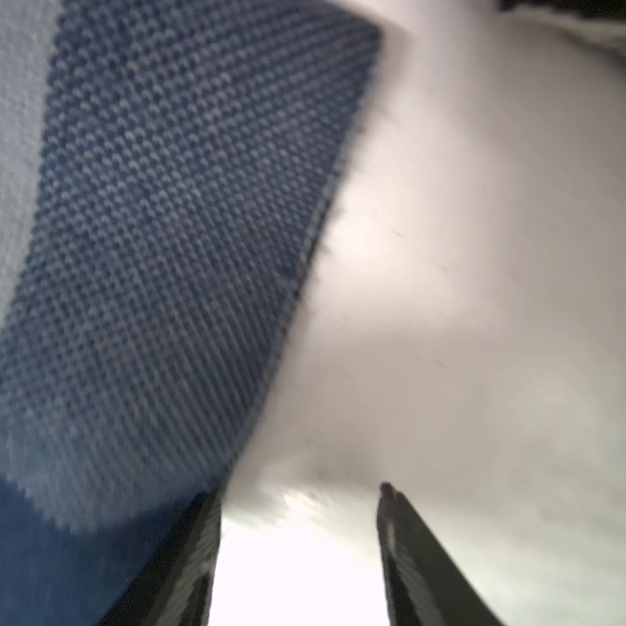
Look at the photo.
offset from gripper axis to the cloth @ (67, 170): Left 47 mm; up 80 mm.
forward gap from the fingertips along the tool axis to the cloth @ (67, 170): 12 mm.
